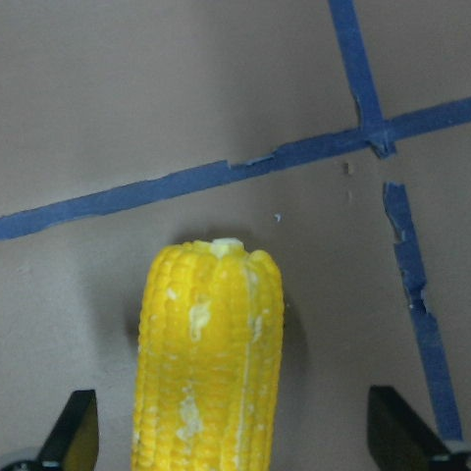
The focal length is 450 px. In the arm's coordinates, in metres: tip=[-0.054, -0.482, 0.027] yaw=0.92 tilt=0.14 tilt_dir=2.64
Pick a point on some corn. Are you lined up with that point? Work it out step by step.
Corn: pixel (212, 313)
Spot straight below the gripper: (229, 400)
Gap right in the image ≈ -0.006 m
Gap up in the image ≈ 0.032 m
Image right, in the arm's axes = (cos(yaw), sin(yaw)) = (cos(0.92), sin(0.92)) = (0.606, 0.796)
Image up, in the arm's axes = (-sin(yaw), cos(yaw)) = (-0.796, 0.606)
Move = gap right * image right + gap up * image up = -0.006 * (0.606, 0.796) + 0.032 * (-0.796, 0.606) = (-0.029, 0.015) m
Goal = tip + move = (-0.054, -0.482) + (-0.029, 0.015) = (-0.083, -0.467) m
Distance to move = sqrt((-0.029)^2 + 0.015^2) = 0.033 m
Lined up (within 0.02 m)? 0.033 >= 0.02, so no
